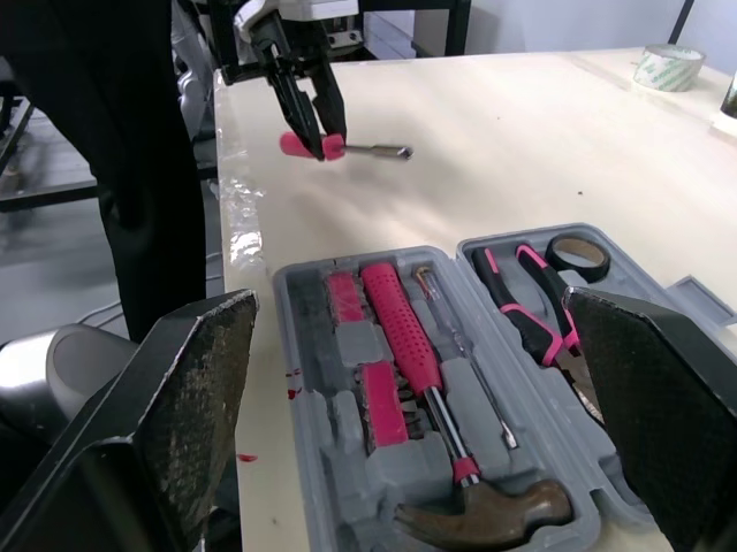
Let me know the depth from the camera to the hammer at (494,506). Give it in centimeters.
18.9 centimeters.

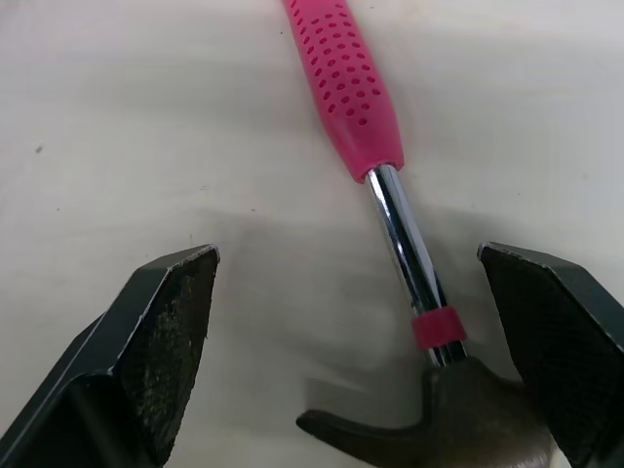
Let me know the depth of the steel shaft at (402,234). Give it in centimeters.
10.0 centimeters.

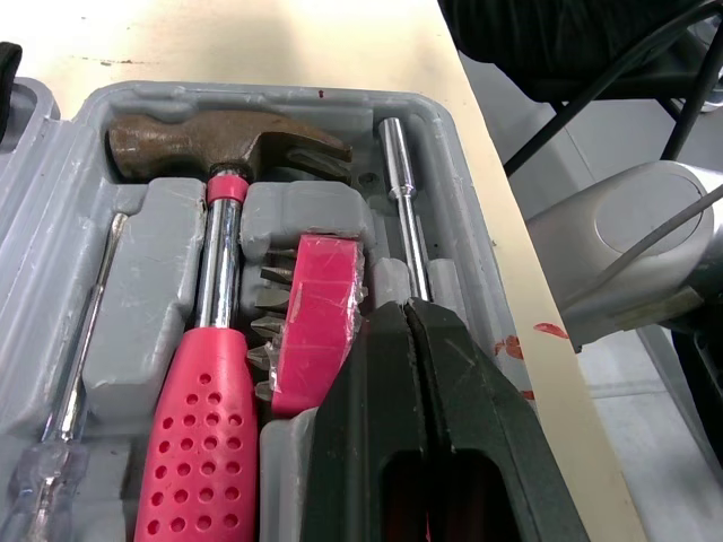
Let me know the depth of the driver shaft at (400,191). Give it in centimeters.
13.4 centimeters.

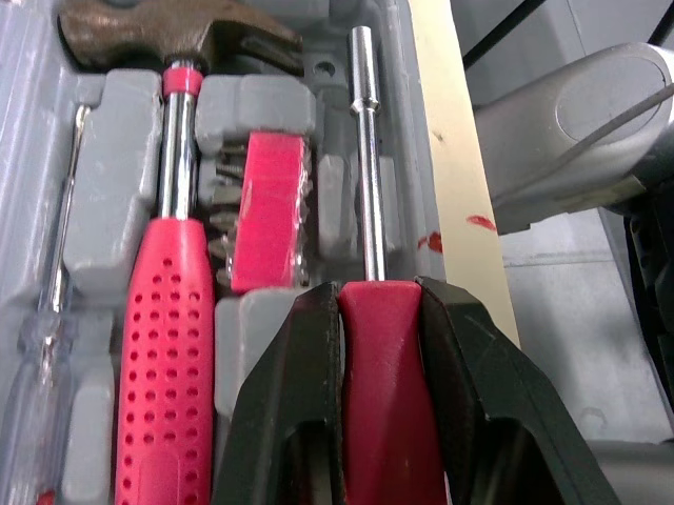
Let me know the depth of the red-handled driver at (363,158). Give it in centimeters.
11.3 centimeters.

